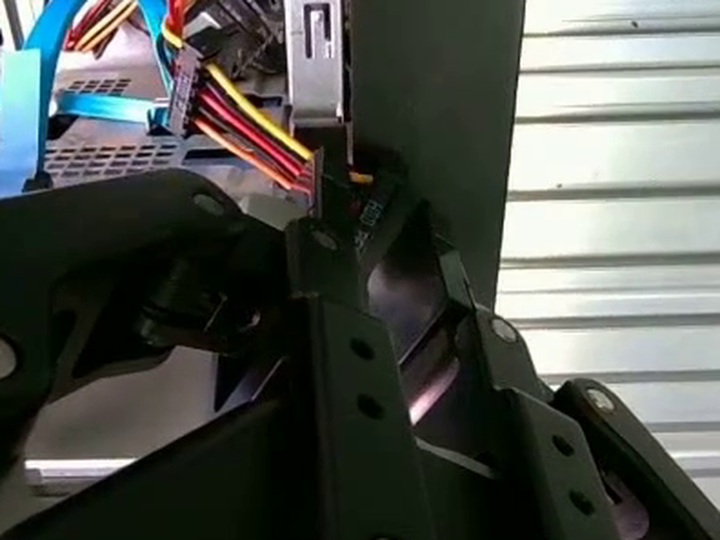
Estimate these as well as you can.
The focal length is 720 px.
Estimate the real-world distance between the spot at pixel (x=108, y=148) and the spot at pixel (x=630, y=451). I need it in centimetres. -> 17.9 centimetres
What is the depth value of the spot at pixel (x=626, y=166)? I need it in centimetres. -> 35.6 centimetres
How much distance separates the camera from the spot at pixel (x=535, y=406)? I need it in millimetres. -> 103 millimetres
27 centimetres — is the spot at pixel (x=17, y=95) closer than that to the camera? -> Yes
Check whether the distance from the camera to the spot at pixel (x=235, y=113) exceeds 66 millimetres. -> Yes
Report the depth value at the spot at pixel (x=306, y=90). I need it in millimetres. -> 157 millimetres
